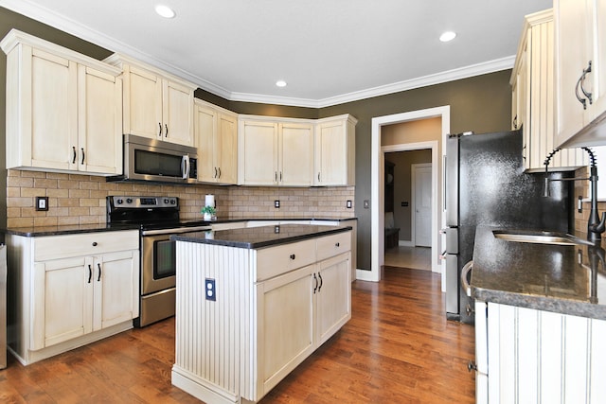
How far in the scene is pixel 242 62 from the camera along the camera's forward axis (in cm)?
342

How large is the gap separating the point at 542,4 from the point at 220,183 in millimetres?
3633

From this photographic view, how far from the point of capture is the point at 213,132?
3.79 metres

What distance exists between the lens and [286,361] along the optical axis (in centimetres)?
174

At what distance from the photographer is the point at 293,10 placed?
246cm

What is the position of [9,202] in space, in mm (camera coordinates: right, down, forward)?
(-2276, 0, 2295)

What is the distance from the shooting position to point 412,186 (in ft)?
24.2

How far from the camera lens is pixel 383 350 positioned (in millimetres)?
2191

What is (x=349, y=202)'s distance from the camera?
4488 mm

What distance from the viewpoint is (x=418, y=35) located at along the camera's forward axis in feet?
9.27

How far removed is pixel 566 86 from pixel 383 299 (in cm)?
278

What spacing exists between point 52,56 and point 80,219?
135 cm

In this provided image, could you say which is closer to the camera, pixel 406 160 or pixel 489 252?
pixel 489 252

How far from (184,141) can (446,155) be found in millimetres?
2760

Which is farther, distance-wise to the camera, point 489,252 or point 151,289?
point 151,289

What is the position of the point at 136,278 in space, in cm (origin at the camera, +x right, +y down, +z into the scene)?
(-144, 66, 255)

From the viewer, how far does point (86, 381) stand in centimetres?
183

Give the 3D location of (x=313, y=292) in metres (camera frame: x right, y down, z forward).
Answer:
(0.07, 0.61, 1.99)

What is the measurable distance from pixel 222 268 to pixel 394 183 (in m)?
6.80

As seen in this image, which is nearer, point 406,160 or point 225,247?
point 225,247

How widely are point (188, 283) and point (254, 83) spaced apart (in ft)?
10.2

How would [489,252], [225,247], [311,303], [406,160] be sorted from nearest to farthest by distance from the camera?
1. [489,252]
2. [225,247]
3. [311,303]
4. [406,160]

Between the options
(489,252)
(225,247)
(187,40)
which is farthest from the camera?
(187,40)
